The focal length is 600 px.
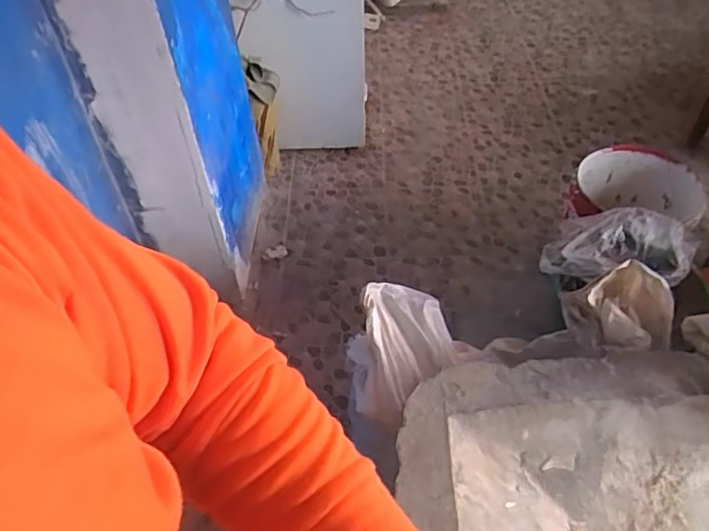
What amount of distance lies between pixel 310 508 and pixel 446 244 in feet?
5.115

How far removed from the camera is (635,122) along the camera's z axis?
203.2 cm

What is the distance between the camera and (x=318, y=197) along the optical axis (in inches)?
78.04

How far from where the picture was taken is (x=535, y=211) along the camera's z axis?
1.888 metres

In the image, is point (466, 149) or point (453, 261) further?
point (466, 149)

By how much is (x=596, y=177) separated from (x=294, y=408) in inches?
56.73

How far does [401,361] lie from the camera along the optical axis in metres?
1.122

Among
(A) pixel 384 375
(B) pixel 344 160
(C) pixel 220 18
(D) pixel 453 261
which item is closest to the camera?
(A) pixel 384 375

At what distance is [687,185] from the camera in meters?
1.450

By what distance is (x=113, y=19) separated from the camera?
108.1 centimetres

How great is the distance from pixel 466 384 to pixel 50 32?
0.971m

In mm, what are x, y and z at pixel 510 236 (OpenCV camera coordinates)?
(484, -88, 1863)

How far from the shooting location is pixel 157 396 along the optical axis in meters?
0.303

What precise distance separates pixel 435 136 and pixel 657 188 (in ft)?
2.683

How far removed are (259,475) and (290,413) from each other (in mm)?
37

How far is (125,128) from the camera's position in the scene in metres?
1.277

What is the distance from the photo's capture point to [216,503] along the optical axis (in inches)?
13.39

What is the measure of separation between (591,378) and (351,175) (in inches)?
49.07

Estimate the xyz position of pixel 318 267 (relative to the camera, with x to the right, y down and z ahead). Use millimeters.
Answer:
(-109, 6, 1800)

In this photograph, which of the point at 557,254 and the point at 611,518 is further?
the point at 557,254

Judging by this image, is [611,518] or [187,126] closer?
[611,518]

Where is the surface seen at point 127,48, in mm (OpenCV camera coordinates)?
(-433, -414, 1130)

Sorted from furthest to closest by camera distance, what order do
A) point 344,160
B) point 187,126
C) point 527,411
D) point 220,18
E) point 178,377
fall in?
1. point 344,160
2. point 220,18
3. point 187,126
4. point 527,411
5. point 178,377
